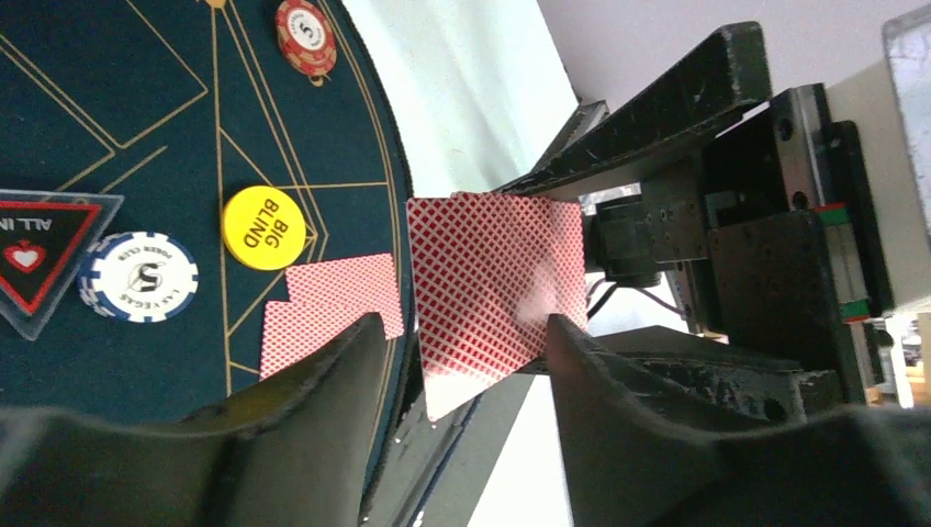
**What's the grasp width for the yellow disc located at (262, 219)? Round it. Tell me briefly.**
The yellow disc located at (262, 219) is roughly 5 centimeters across.

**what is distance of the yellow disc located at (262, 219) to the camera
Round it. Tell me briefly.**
The camera is separated from the yellow disc located at (262, 219) by 28 centimeters.

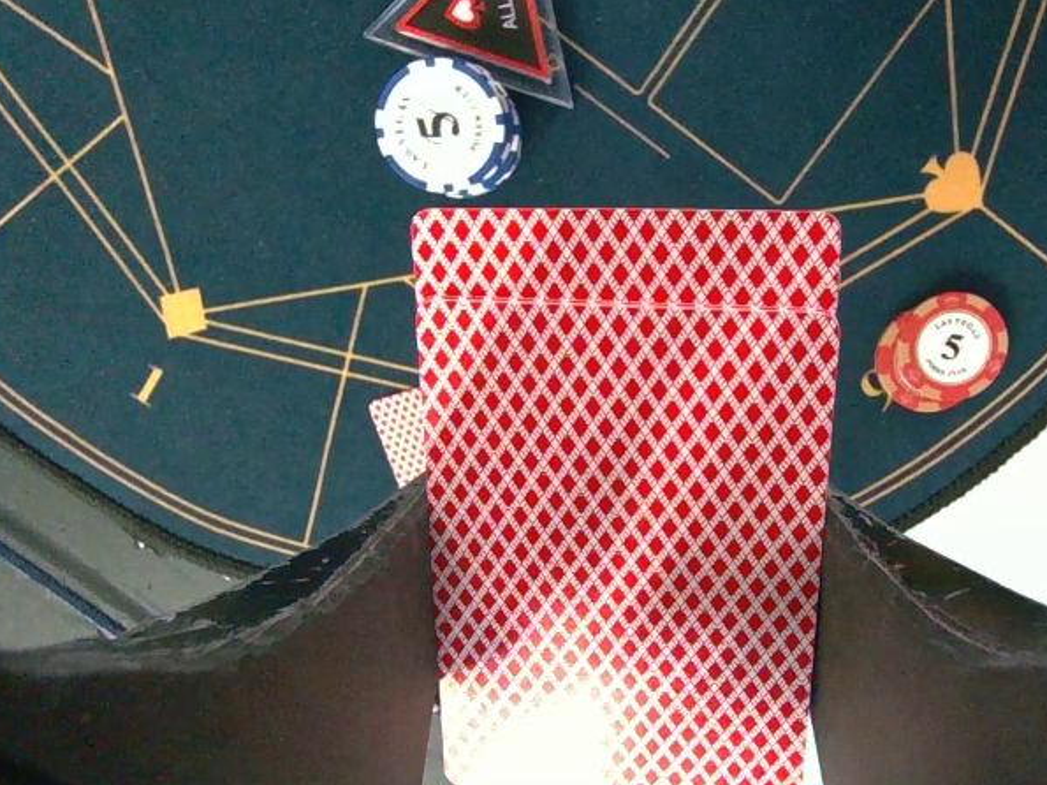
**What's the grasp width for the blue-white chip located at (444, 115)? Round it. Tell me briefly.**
The blue-white chip located at (444, 115) is roughly 4 centimeters across.

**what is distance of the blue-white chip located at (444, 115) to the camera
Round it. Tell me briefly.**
The camera is separated from the blue-white chip located at (444, 115) by 23 centimeters.

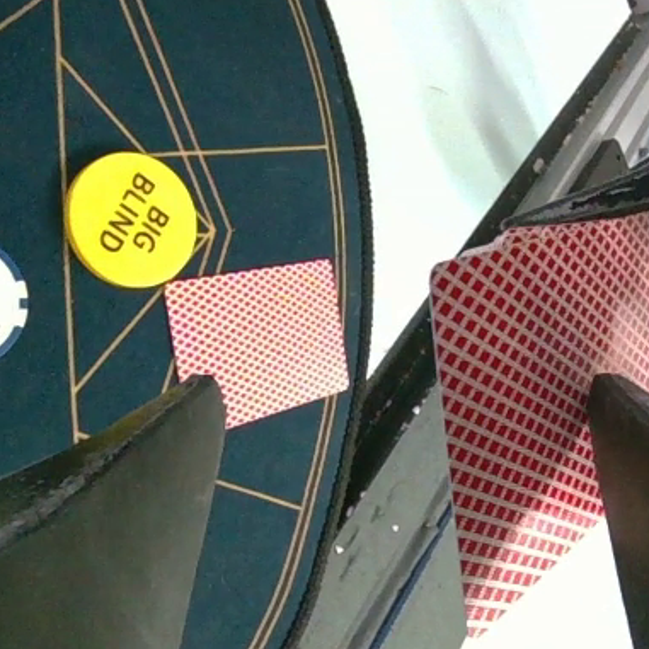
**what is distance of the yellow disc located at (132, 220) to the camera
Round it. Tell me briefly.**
The camera is separated from the yellow disc located at (132, 220) by 27 centimeters.

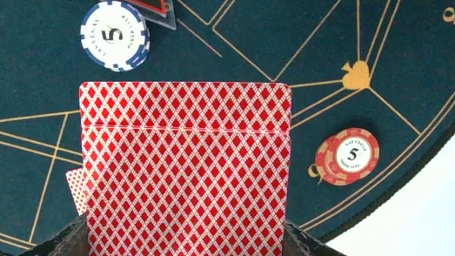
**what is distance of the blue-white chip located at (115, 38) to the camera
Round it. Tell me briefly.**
The camera is separated from the blue-white chip located at (115, 38) by 23 centimeters.

